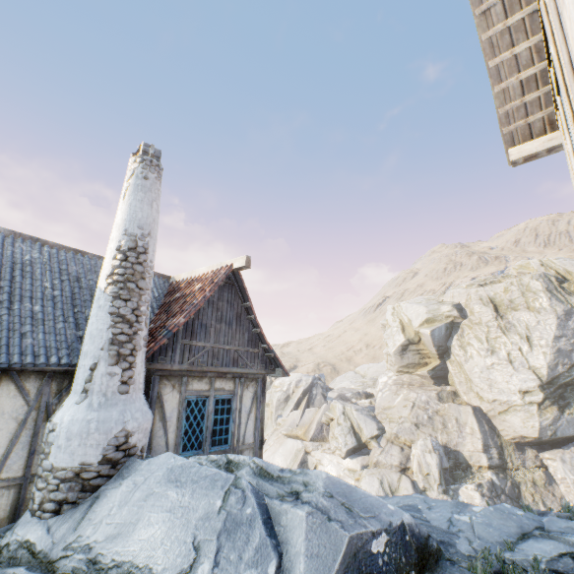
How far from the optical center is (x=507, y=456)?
996 inches

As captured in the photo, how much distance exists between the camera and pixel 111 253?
634 centimetres

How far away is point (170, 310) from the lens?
321 inches

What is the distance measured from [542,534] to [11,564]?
29.6 ft

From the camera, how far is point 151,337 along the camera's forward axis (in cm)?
700

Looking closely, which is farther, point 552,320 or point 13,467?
point 552,320

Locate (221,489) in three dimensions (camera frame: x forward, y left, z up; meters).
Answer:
(4.58, 0.98, -2.98)

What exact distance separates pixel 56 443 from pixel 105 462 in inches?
33.2

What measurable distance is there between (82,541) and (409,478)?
2658 cm

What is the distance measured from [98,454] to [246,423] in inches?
172

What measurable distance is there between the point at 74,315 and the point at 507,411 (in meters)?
31.9

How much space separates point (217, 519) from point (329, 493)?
164 centimetres

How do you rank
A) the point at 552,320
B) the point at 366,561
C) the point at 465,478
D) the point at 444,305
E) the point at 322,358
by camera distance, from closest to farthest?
the point at 366,561 → the point at 465,478 → the point at 552,320 → the point at 444,305 → the point at 322,358

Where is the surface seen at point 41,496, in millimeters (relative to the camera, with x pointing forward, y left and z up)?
(4837, 3875, -3311)

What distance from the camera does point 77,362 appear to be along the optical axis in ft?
19.4

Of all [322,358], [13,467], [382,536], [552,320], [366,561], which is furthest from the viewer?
[322,358]

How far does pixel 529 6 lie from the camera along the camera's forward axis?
5020mm

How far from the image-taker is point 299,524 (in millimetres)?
4116

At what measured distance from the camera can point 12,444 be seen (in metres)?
5.32

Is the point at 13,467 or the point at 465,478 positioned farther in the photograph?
the point at 465,478

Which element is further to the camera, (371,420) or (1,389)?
(371,420)

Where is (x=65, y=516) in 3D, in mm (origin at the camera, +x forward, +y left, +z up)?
(4691, 3390, -3505)

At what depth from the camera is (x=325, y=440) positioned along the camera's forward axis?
3034cm
